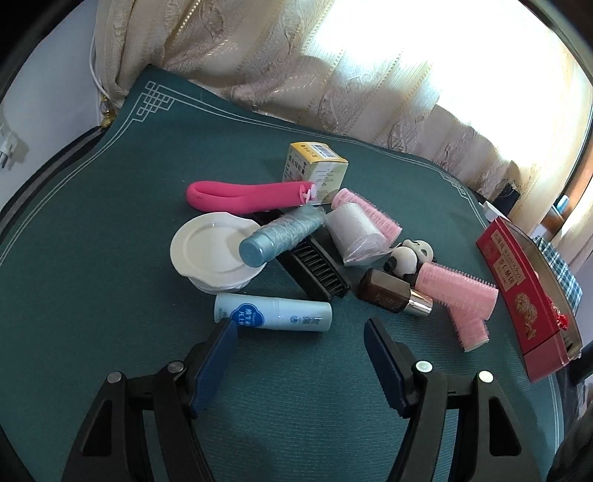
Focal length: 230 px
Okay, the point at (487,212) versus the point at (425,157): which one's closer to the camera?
point at (487,212)
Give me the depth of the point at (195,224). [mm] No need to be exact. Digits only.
150
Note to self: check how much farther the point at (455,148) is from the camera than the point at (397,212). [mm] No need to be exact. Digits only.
155
